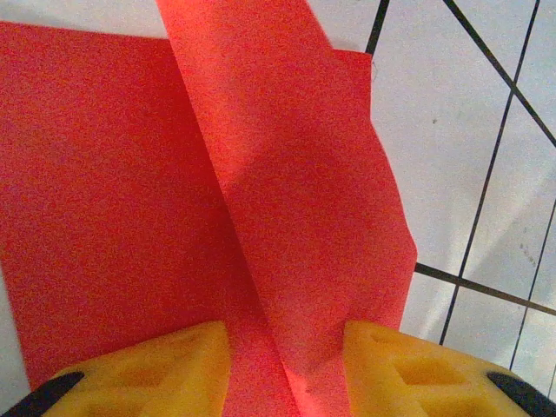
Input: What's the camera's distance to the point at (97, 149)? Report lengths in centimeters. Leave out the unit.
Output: 7.0
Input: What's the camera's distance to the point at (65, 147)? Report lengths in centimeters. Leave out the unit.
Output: 6.7
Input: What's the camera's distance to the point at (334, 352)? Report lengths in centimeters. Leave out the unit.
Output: 10.5
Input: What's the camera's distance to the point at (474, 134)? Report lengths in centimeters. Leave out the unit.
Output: 15.4
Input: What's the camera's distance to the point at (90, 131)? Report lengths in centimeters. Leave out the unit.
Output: 6.9
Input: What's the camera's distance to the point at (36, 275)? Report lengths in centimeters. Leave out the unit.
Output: 6.7
